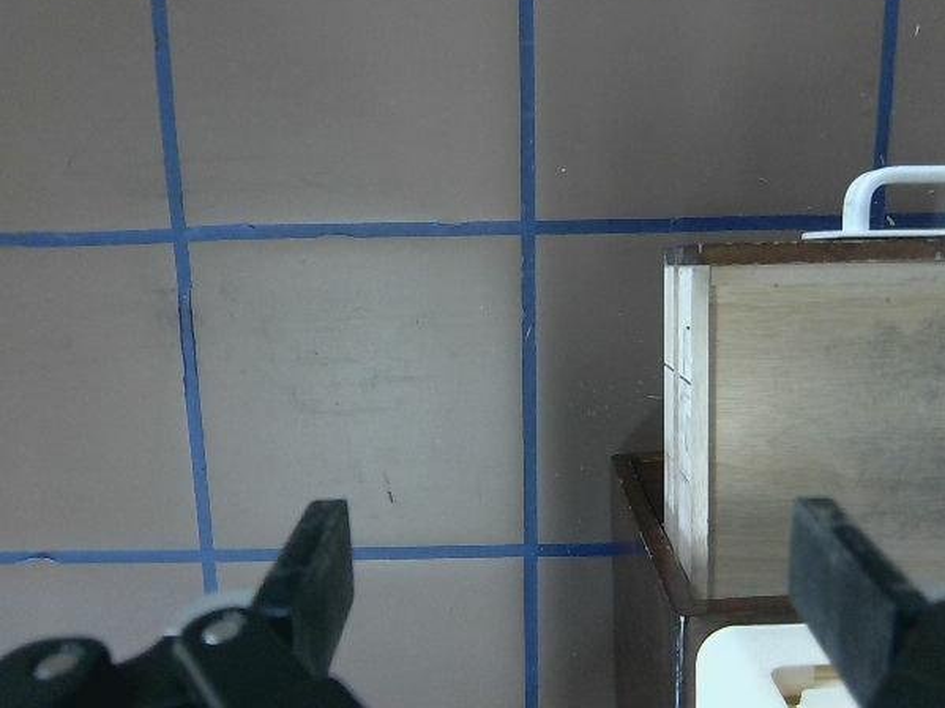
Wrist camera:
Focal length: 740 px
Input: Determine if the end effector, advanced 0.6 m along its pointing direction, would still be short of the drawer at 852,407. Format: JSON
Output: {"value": false}
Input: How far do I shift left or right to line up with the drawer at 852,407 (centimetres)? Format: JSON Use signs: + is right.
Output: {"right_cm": 16}
